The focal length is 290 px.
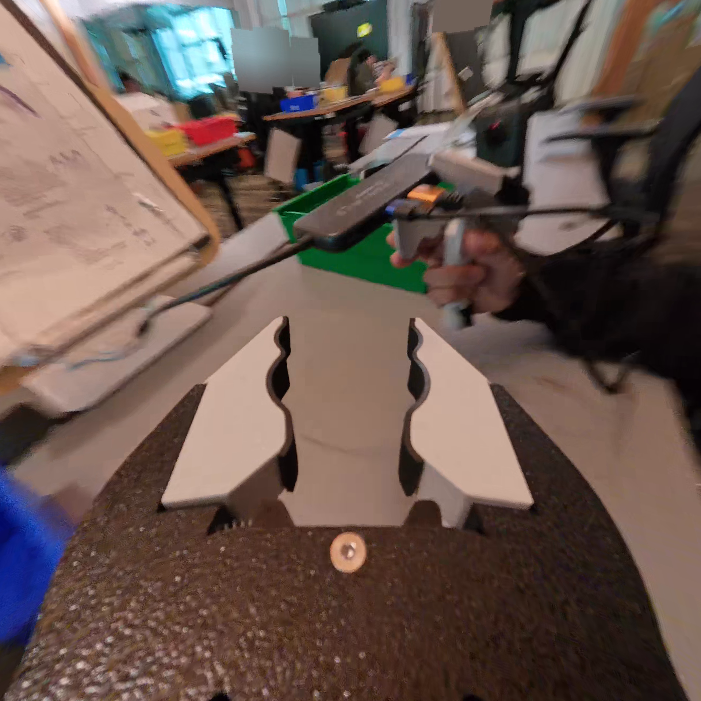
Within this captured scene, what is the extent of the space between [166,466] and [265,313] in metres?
0.409

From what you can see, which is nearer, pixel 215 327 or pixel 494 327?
pixel 494 327

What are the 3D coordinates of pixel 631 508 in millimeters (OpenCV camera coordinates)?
(196, 110, 205)

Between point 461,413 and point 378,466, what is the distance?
192 mm

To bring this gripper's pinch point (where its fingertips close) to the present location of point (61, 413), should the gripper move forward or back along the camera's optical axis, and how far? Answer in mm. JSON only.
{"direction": "forward", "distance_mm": 210}

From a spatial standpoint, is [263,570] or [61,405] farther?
[61,405]

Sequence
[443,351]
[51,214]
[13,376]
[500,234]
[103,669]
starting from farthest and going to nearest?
1. [51,214]
2. [13,376]
3. [500,234]
4. [443,351]
5. [103,669]

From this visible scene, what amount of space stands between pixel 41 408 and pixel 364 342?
42.2 centimetres

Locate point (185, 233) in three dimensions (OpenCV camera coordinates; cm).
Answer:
(-22.4, -15.8, 39.9)

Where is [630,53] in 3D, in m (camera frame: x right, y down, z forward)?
(2.380, -2.529, 2.501)

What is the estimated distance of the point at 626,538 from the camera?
19.3cm

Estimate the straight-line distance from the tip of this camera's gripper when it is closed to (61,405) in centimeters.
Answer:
43.2

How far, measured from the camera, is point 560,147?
917mm

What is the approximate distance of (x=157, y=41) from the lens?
4.726 meters

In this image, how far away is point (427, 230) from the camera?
25.4 centimetres

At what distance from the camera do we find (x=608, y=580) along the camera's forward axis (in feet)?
0.165

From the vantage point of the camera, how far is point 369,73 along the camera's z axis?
3.848 metres

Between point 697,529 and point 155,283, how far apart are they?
0.523 meters

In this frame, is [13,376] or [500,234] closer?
[500,234]

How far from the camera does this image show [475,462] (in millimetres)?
69

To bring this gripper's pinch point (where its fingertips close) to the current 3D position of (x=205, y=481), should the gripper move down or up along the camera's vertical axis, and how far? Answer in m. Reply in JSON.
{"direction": "down", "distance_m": 0.043}

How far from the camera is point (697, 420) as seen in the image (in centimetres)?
28.3

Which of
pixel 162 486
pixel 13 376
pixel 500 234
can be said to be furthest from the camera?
pixel 13 376

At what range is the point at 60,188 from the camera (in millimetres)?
316

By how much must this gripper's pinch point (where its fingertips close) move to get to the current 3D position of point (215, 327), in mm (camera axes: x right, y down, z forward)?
(-207, -21, 299)

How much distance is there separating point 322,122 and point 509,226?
11.986ft

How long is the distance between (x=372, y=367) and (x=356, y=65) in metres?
5.005
